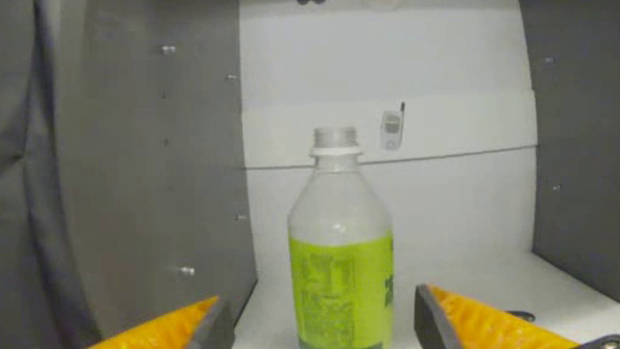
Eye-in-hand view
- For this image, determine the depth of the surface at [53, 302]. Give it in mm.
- Close to 785 mm.
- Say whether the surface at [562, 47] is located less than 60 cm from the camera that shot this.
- Yes
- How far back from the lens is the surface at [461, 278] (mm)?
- Maybe 438 mm.
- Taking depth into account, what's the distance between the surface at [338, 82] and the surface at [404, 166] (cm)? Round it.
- Around 14 cm.
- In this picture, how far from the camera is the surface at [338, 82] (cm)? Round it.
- I'd say 43 cm.
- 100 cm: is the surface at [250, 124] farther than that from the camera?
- No
